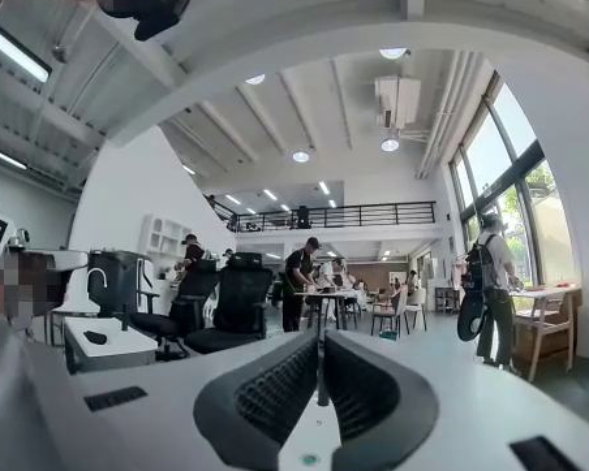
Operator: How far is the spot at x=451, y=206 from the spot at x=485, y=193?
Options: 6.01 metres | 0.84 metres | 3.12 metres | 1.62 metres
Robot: 1.62 metres
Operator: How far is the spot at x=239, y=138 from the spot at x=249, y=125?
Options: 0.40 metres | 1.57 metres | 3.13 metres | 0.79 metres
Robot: 0.79 metres
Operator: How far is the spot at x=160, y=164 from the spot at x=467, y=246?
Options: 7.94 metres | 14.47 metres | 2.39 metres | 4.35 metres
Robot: 7.94 metres
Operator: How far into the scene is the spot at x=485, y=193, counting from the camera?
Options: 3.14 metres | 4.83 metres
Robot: 3.14 metres
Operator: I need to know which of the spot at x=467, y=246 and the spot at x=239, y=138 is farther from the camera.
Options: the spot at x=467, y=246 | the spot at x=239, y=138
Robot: the spot at x=239, y=138
